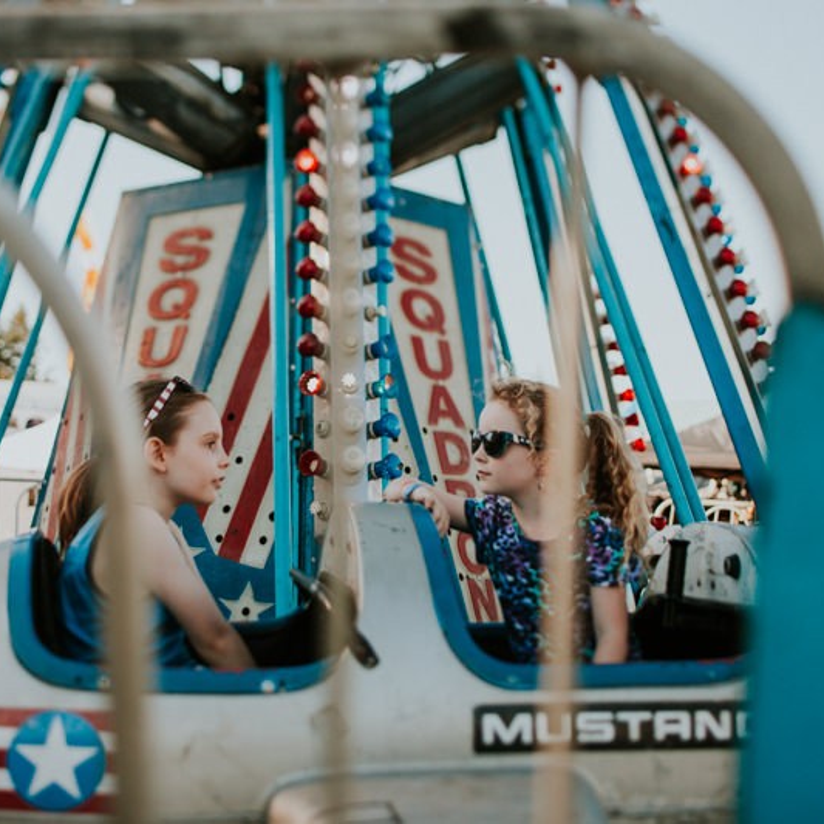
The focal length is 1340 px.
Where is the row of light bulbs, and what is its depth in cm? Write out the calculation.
Position in the image: (368, 272)
Edges: (325, 514), (340, 78)
Span in the image = sqrt((340 - 325)**2 + (514 - 78)**2) = 436 px
Actual span ~ 117.8 cm
Depth = focal length * actual span / span in the image = 1340 * 117.8 / 436 = 362.0 cm
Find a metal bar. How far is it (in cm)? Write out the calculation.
Position in the image: (279, 342)
Edges: (274, 64), (283, 611)
Span in the image = sqrt((283 - 274)**2 + (611 - 64)**2) = 547 px
Actual span ~ 151.5 cm
Depth = focal length * actual span / span in the image = 1340 * 151.5 / 547 = 371.1 cm
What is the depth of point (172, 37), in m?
1.372
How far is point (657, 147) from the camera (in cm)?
405.1
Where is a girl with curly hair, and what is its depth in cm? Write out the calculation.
Position in the image: (546, 526)
Edges: (493, 387), (608, 662)
Span in the image = sqrt((608 - 493)**2 + (662 - 387)**2) = 298 px
Actual span ~ 55.0 cm
Depth = focal length * actual span / span in the image = 1340 * 55.0 / 298 = 247.3 cm
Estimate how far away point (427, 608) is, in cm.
200.8
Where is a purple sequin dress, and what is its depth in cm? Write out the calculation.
Position in the image: (531, 577)
Edges: (467, 523), (637, 643)
Span in the image = sqrt((637 - 467)**2 + (643 - 523)**2) = 208 px
Actual span ~ 37.1 cm
Depth = focal length * actual span / span in the image = 1340 * 37.1 / 208 = 239.0 cm
